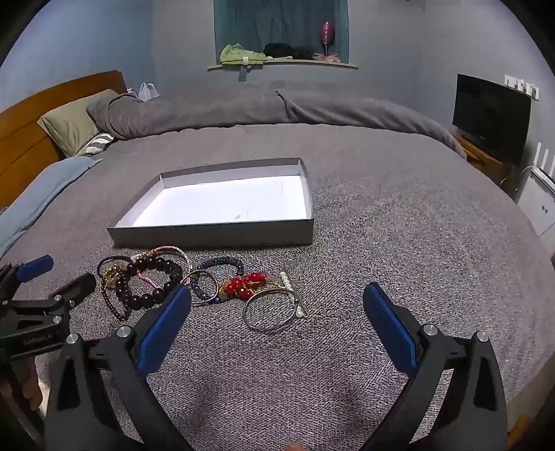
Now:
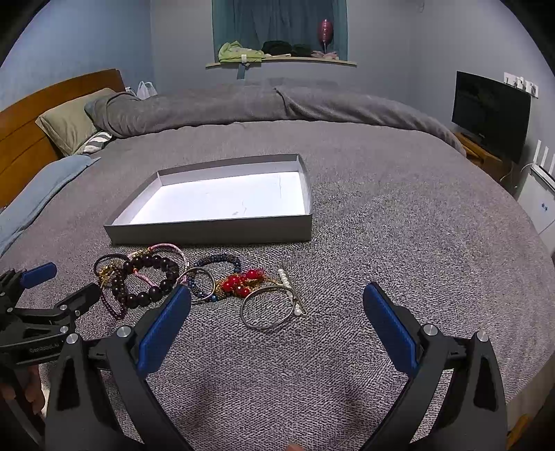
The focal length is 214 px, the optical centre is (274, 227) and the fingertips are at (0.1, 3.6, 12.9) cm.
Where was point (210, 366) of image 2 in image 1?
[213, 367]
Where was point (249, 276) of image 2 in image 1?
[252, 279]
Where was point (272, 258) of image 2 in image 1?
[274, 261]
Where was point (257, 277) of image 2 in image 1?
[259, 280]
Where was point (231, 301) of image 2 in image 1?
[234, 304]
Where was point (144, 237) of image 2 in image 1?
[147, 240]
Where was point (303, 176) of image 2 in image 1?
[305, 180]
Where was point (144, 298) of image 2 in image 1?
[148, 300]
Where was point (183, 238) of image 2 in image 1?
[186, 241]
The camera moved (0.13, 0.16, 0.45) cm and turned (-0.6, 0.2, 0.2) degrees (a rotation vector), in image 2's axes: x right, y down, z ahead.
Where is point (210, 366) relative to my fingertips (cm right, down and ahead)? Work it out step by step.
Same point in image 1: (213, 367)
Lens distortion: too large to triangulate
Estimated depth ≈ 14.1 cm
Right of the camera ≈ -5.2 cm
Down from the camera ≈ 11.3 cm
From the fingertips = (right, down, depth) − fingertips = (-5.2, 11.3, 14.1) − (0.1, 3.6, 12.9) = (-5.3, 7.7, 1.2) cm
If I closed now, would that point be between the fingertips? no
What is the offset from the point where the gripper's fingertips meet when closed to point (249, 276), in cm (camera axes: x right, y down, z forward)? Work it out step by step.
Same point in image 1: (252, 279)
Lens distortion: small
With the camera's turn undone = (252, 279) rotated by (0.6, -0.2, -0.2) degrees = (251, 277)
Parallax in x = 251 − 249 = 2 px, too small to triangulate
Estimated depth ≈ 19.7 cm
Right of the camera = (x − centre x) × depth / focal length = (249 − 274) × 19.7 / 214 = -2.3 cm
Down from the camera = (y − centre y) × depth / focal length = (276 − 227) × 19.7 / 214 = 4.5 cm
From the fingertips = (right, down, depth) − fingertips = (-2.3, 4.5, 19.7) − (0.1, 3.6, 12.9) = (-2.4, 0.9, 6.8) cm
If I closed now, would that point be between the fingertips? no
